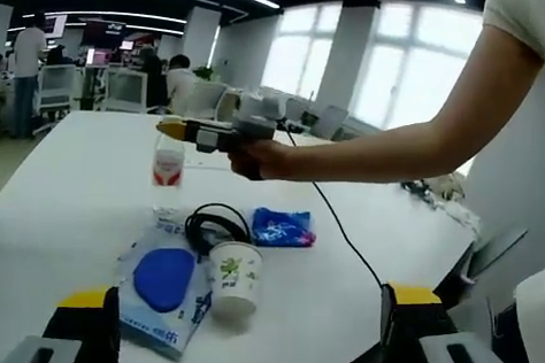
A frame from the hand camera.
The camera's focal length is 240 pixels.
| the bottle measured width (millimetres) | 52 |
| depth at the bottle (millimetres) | 379 |
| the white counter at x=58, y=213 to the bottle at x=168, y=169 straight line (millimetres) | 224 |
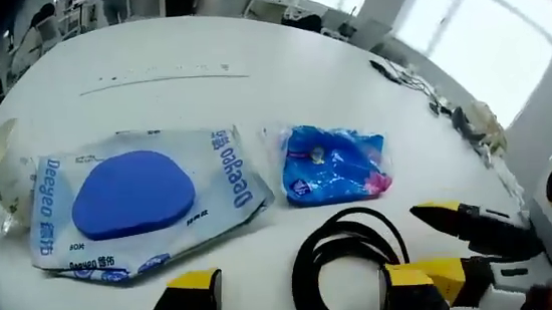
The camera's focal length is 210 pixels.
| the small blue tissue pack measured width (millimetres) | 77 |
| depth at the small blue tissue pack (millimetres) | 223 |
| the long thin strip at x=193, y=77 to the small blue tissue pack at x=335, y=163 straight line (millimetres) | 246 |
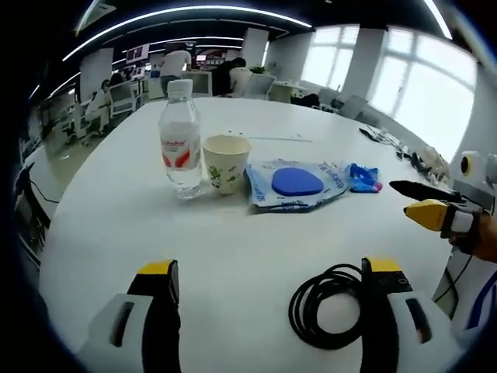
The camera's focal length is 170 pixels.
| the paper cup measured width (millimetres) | 60 |
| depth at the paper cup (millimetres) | 217 |
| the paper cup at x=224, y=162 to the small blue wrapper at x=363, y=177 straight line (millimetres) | 359 |
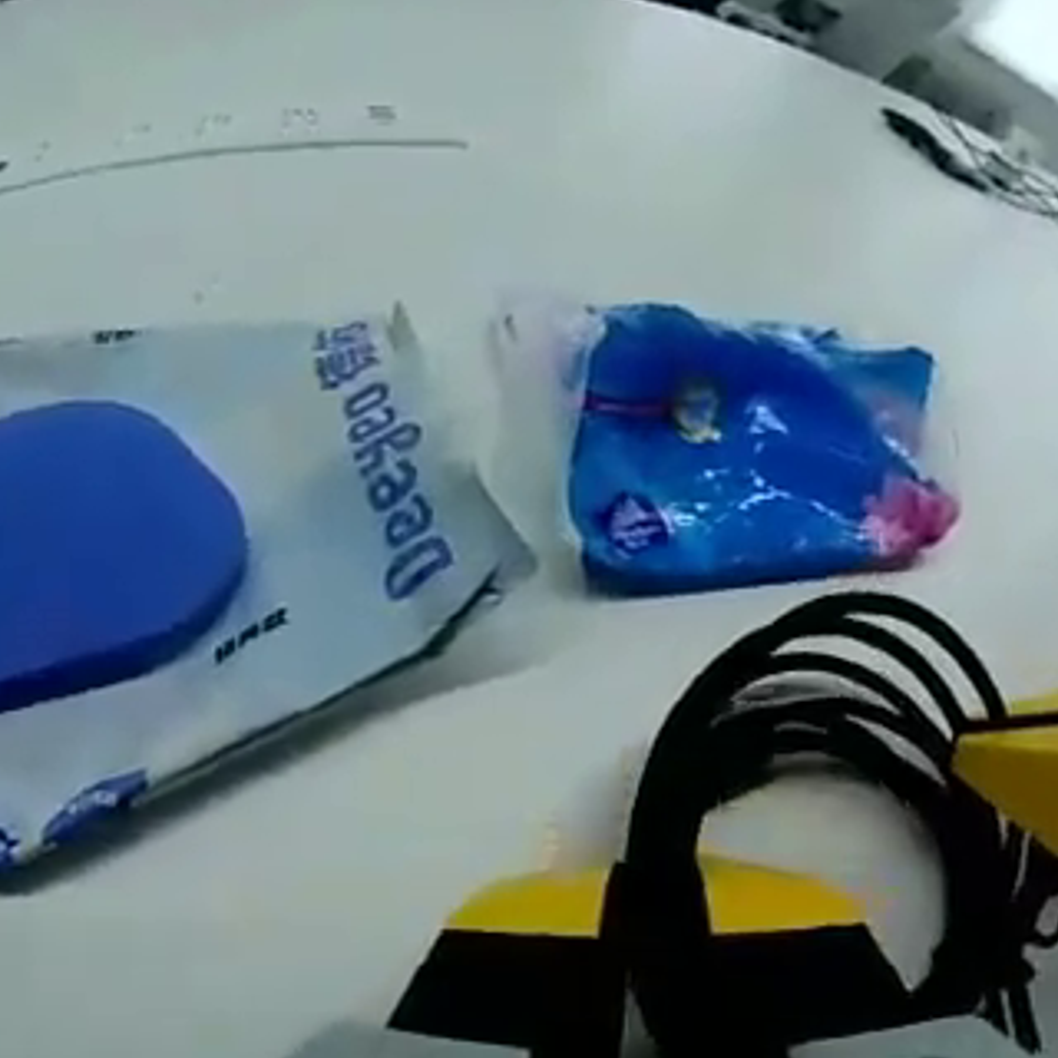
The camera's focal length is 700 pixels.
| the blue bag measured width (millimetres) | 73 |
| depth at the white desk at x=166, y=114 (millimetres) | 233 |
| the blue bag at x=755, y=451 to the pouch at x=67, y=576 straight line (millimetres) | 181 |
